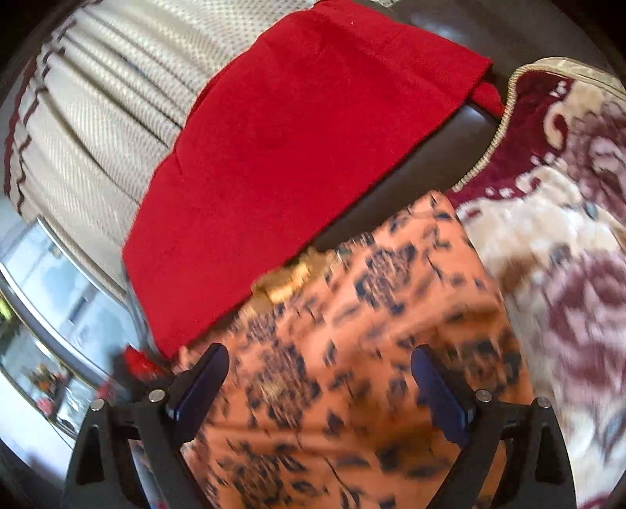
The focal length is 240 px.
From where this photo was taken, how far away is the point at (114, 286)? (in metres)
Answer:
approximately 1.019 m
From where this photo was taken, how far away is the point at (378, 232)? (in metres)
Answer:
approximately 0.307 m
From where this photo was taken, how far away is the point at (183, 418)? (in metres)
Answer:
approximately 0.064 m
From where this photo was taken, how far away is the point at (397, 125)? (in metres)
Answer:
approximately 0.333 m
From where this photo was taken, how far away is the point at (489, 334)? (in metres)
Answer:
approximately 0.135 m
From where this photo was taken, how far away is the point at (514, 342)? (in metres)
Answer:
approximately 0.120 m
